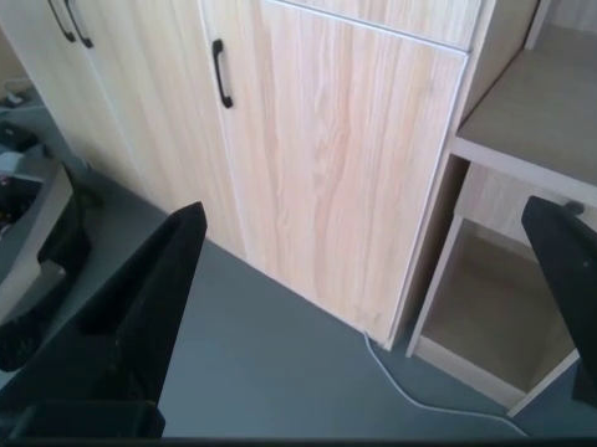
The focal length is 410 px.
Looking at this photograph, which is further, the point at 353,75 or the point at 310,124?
the point at 310,124

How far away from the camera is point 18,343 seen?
103.7 cm

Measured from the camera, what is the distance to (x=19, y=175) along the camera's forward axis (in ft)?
3.730

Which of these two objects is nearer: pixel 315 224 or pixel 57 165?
pixel 315 224

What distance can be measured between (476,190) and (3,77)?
73.66 inches

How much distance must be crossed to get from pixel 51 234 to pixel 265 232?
0.546 m

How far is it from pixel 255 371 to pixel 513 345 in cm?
62.0

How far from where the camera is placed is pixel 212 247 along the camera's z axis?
126.3cm

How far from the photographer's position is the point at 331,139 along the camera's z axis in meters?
0.665

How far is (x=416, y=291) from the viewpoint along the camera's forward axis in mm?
856

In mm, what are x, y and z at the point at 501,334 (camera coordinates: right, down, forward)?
(479, 263, 928)

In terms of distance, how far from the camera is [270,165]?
80.1 centimetres

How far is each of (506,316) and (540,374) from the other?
0.565 ft

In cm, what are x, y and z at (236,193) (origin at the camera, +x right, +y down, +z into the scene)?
(-13.7, -6.7, 93.6)

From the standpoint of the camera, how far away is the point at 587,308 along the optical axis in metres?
0.093

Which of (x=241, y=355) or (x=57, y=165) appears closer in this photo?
(x=241, y=355)

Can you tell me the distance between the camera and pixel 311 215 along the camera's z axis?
2.694 ft

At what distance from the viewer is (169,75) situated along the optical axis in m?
0.810

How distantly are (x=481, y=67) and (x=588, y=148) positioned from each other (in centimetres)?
17.7

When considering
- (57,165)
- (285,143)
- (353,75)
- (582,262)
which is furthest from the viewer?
(57,165)

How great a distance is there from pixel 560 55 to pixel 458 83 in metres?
0.328

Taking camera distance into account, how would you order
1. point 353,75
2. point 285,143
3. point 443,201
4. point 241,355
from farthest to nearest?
point 241,355, point 285,143, point 443,201, point 353,75

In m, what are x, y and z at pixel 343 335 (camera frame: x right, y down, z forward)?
(0.120, 0.298, 1.065)
